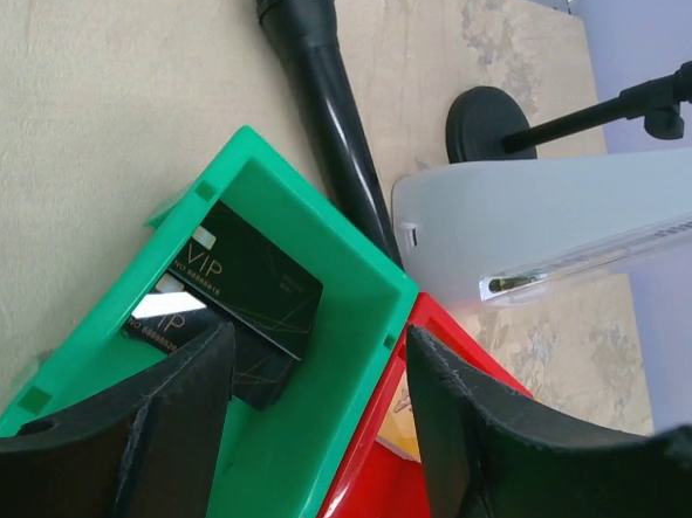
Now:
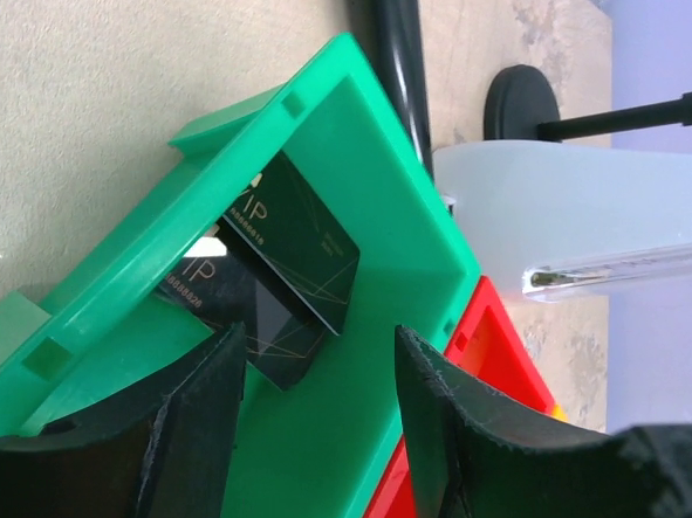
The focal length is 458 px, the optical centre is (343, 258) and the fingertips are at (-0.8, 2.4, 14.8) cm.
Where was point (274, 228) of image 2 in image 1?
[230, 279]
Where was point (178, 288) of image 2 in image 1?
[155, 338]
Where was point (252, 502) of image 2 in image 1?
[239, 507]
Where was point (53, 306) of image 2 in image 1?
[44, 362]
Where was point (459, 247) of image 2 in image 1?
[390, 272]
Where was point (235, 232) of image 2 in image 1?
[192, 287]
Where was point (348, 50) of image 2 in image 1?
[250, 138]
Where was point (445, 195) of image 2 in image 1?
[406, 222]
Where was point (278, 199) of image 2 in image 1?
[233, 255]
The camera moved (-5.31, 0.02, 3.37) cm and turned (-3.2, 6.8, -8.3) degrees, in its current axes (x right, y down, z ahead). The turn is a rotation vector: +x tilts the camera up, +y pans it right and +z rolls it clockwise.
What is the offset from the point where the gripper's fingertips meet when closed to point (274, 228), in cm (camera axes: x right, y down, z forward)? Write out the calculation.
In image 1: (230, 279)
Lens distortion: small
Without the rotation = (230, 279) rotated by (3.2, -6.8, 8.3) degrees = (170, 233)
Parallax in x = 170 - 274 = -104 px
Pixels from centre = 170 - 343 = -173 px
Depth = (focal length * move right - pixels from centre * move ahead) / parallax = (458 * (-5.31) - (-173) * 3.37) / (-104) = (-2431.98 - (-583.01)) / (-104) = -1848.97 / (-104) = 17.8 cm
Right of the camera = (x - centre x) * depth / focal length = (274 - 343) * 17.8 / 458 = -2.7 cm
Down from the camera = (y - centre y) * depth / focal length = (228 - 258) * 17.8 / 458 = -1.2 cm
From the fingertips = (right, down, depth) - fingertips = (-2.7, -1.2, 17.8) - (-0.8, 2.4, 14.8) = (-1.9, -3.6, 3.0) cm
Would the fingertips close on that exact spot? no
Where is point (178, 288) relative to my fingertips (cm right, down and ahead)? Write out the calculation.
In image 1: (155, 338)
Lens distortion: small
Without the rotation = (155, 338) rotated by (3.2, -6.8, 8.3) degrees = (81, 282)
Parallax in x = 81 - 178 = -97 px
Pixels from centre = 81 - 343 = -262 px
Depth = (focal length * move right - pixels from centre * move ahead) / parallax = (458 * (-5.31) - (-262) * 3.37) / (-97) = (-2431.98 - (-882.94)) / (-97) = -1549.04 / (-97) = 16.0 cm
Right of the camera = (x - centre x) * depth / focal length = (178 - 343) * 16.0 / 458 = -5.8 cm
Down from the camera = (y - centre y) * depth / focal length = (288 - 258) * 16.0 / 458 = 1.0 cm
From the fingertips = (right, down, depth) - fingertips = (-5.8, 1.0, 16.0) - (-0.8, 2.4, 14.8) = (-5.0, -1.4, 1.2) cm
Would the fingertips close on that exact spot? no
